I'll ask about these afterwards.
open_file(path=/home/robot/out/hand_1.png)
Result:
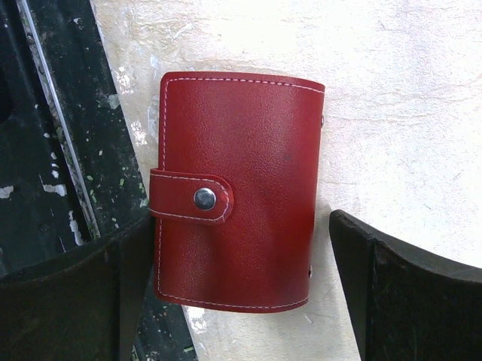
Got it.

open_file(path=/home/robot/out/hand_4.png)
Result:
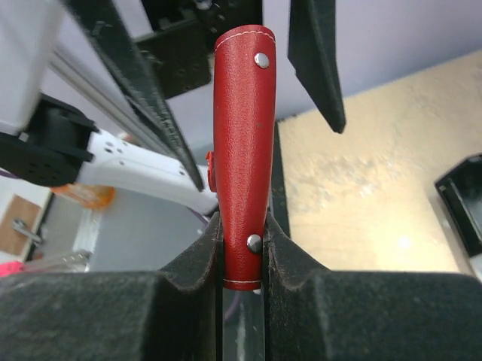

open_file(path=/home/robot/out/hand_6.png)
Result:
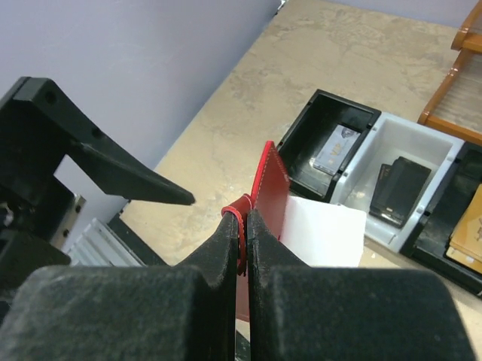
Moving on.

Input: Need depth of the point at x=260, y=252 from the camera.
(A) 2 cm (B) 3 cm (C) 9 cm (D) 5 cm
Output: (C) 9 cm
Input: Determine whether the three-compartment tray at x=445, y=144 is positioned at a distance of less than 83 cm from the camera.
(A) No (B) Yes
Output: (B) Yes
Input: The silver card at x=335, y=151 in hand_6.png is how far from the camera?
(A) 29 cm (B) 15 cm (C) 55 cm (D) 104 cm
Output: (C) 55 cm
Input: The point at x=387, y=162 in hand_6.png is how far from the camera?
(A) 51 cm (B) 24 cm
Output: (A) 51 cm
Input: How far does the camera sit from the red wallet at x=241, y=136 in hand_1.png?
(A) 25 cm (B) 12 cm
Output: (B) 12 cm
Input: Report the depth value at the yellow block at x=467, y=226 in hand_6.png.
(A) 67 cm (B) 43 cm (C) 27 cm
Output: (B) 43 cm
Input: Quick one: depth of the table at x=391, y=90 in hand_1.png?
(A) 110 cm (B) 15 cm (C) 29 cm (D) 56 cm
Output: (B) 15 cm
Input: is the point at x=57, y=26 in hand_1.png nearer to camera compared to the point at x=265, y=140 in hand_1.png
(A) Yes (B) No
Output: (B) No
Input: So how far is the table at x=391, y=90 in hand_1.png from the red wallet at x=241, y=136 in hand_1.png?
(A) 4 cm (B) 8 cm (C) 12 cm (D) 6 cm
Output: (B) 8 cm
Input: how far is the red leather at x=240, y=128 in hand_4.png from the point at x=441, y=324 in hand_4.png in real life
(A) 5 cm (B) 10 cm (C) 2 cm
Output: (B) 10 cm
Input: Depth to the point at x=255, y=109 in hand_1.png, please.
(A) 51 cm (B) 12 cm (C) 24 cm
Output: (B) 12 cm
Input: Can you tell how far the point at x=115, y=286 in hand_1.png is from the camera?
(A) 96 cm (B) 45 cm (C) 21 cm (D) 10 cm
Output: (D) 10 cm
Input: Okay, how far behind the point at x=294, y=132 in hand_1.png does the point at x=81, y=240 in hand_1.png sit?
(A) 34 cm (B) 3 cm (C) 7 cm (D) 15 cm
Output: (B) 3 cm
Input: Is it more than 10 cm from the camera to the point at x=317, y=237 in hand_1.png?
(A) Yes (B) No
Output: (A) Yes
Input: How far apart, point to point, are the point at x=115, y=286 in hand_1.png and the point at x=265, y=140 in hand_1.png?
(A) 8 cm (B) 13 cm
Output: (A) 8 cm
